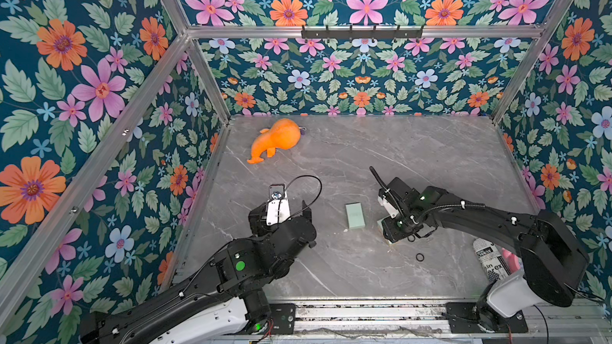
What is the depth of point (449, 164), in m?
1.07
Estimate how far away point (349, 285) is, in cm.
81.3
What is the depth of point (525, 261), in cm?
45.1
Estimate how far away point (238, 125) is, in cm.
121.4
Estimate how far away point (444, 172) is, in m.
1.05
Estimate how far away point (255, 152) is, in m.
1.09
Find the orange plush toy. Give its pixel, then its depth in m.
(284, 134), 1.082 m
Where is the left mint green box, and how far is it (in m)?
(354, 213), 0.920 m
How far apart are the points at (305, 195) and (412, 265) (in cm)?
41.5
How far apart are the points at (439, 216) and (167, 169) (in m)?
0.82
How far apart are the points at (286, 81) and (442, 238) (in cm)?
80.5
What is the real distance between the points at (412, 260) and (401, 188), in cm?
29.8
